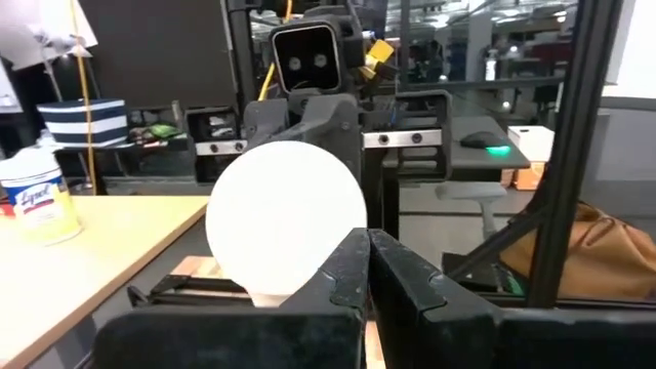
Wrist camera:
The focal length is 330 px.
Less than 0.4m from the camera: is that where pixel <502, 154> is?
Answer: no
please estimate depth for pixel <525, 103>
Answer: around 352cm
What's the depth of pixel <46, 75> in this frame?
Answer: around 325cm
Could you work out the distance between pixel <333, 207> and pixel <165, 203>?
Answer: around 106cm
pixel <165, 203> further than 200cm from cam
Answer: no
